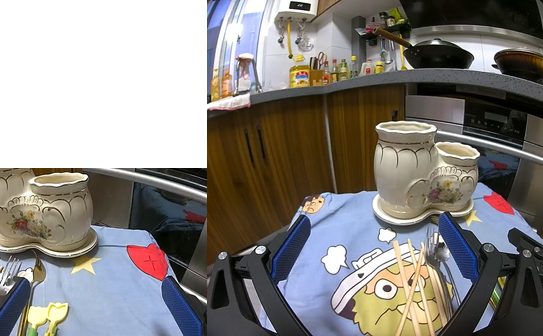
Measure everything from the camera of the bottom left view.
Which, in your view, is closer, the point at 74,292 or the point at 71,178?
the point at 74,292

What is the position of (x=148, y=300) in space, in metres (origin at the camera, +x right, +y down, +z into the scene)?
(0.055, 0.061, 0.191)

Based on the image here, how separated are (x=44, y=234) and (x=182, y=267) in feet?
1.080

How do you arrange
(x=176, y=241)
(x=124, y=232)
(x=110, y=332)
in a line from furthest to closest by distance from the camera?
(x=176, y=241)
(x=124, y=232)
(x=110, y=332)

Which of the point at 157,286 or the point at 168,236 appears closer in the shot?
the point at 157,286

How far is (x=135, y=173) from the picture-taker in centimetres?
31.4

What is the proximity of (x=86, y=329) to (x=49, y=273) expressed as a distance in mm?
100

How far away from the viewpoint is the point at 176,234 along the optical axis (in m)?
0.401

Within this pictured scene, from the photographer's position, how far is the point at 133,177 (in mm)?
316

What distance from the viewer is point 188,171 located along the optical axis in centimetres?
26.9

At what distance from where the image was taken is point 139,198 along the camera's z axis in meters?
0.397

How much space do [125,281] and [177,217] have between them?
0.256 m

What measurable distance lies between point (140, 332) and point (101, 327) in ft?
0.136

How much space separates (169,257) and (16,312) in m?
0.417

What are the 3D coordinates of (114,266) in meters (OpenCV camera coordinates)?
(0.016, 0.021, 0.240)

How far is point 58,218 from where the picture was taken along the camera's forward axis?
18.9 centimetres

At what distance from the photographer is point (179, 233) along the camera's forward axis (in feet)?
1.289

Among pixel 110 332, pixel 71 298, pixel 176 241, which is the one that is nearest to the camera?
pixel 110 332

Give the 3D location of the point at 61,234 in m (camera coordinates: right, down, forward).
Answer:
(-0.054, -0.022, 0.205)

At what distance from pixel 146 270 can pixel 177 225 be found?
22.3 centimetres

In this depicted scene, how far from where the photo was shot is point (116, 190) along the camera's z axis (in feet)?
1.386

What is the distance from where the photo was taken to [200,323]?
6.6cm

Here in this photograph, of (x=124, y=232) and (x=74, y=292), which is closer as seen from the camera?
(x=74, y=292)
